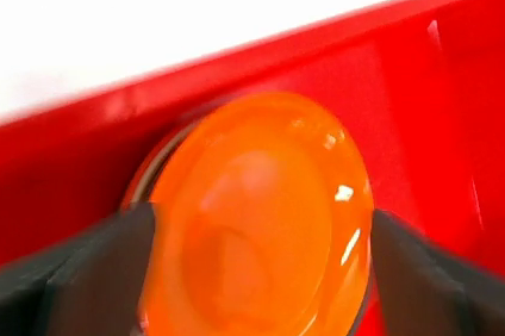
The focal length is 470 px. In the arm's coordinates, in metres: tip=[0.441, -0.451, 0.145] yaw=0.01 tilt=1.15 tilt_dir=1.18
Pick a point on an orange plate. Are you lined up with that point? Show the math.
Orange plate: at (255, 244)
Where the gripper would land if lowered vertically: (163, 217)
Offset right in the image ~ 0.056 m
Offset up in the image ~ -0.014 m
Image right, in the arm's axes = (cos(yaw), sin(yaw)) = (cos(0.01), sin(0.01)) = (1.000, 0.010)
Image up, in the arm's axes = (-sin(yaw), cos(yaw)) = (-0.010, 1.000)
Move = offset right * image right + offset up * image up = 0.056 * (1.000, 0.010) + (-0.014) * (-0.010, 1.000) = (0.056, -0.013) m
Goal = tip + move = (0.441, -0.451) + (0.056, -0.013) = (0.497, -0.464) m
Distance to move = sqrt(0.056**2 + (-0.013)**2) = 0.057 m
Lined up (within 0.02 m)? 0.057 >= 0.02, so no
